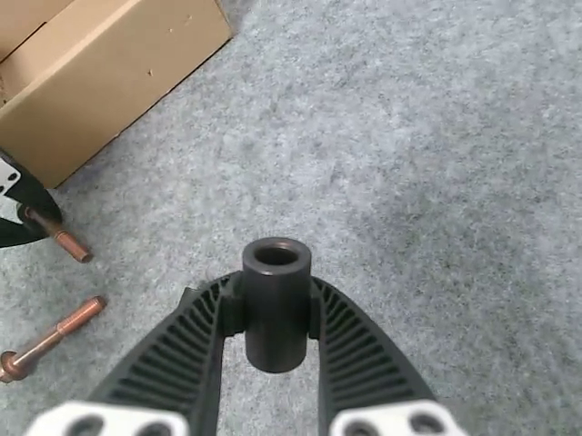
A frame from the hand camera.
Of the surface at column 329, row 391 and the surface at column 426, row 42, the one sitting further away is the surface at column 426, row 42.
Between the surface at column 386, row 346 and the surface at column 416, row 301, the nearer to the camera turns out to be the surface at column 386, row 346.
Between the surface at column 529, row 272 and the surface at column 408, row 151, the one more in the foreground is the surface at column 529, row 272.
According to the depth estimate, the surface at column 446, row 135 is 23.9 centimetres from the camera.
